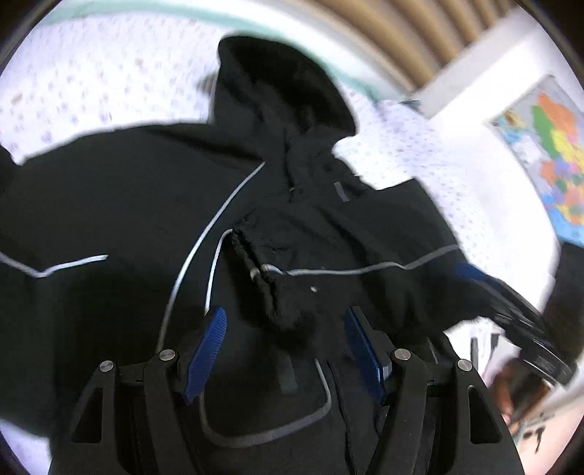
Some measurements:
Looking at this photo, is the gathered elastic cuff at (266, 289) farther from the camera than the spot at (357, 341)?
Yes.
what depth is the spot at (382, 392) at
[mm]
61 millimeters.
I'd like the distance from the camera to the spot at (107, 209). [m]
0.127 meters.
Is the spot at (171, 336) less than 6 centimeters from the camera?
No.
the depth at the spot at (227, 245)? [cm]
17.7 centimeters.
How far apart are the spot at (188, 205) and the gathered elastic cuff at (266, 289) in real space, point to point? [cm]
9.5 centimeters.
